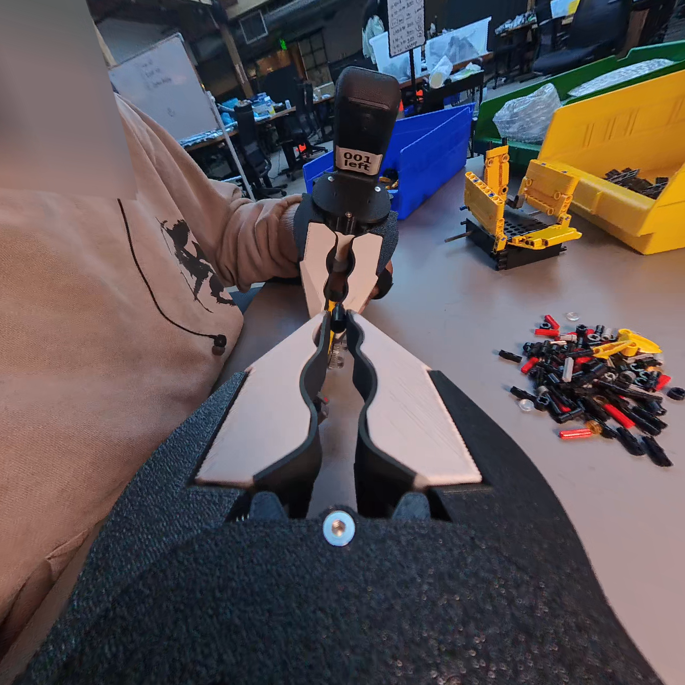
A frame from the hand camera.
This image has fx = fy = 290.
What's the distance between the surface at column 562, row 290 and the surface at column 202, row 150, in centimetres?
403.1 cm.
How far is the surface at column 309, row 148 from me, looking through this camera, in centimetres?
449.7 cm.
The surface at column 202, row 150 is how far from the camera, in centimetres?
321.3 cm.
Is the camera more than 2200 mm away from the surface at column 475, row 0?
Yep.
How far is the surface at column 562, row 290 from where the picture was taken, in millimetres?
269 mm.
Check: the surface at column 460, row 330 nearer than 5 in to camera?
Nope.
